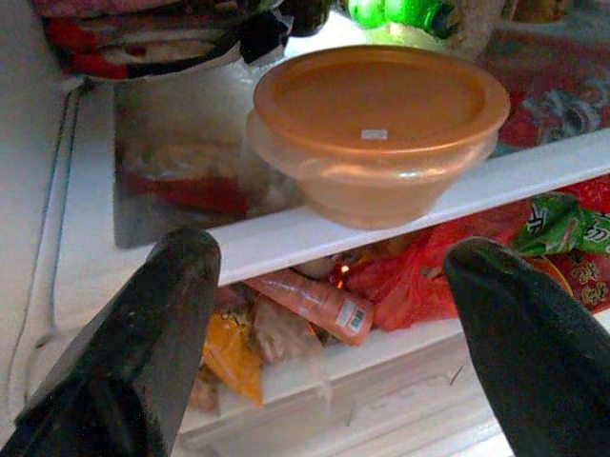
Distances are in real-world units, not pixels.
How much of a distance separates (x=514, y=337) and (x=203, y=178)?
0.396 meters

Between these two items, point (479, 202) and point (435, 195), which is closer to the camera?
point (435, 195)

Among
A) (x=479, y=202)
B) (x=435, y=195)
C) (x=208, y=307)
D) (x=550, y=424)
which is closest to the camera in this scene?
(x=550, y=424)

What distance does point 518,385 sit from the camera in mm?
73

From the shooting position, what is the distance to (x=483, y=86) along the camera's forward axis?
0.205 m

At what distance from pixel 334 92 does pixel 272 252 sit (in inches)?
3.71

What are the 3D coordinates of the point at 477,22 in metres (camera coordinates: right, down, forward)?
(0.161, -0.199, 0.370)

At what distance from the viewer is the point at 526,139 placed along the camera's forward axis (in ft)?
1.238

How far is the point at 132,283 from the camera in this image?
72 mm

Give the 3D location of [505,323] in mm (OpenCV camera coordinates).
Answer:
(38, 18, 76)

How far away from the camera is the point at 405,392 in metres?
0.601

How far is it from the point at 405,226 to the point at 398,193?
0.144ft

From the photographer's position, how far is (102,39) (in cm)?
32.3

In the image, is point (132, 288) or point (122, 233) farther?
point (122, 233)

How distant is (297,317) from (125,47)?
0.291 m

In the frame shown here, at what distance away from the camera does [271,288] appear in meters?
0.360

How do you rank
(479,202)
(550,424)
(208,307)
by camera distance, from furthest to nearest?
(479,202), (208,307), (550,424)

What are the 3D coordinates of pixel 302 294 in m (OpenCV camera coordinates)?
(-0.007, 0.062, 0.366)

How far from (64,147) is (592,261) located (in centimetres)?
52.5

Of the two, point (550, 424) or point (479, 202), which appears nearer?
point (550, 424)

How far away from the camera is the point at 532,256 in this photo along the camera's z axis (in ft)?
1.379

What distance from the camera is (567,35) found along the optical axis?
16.50 inches
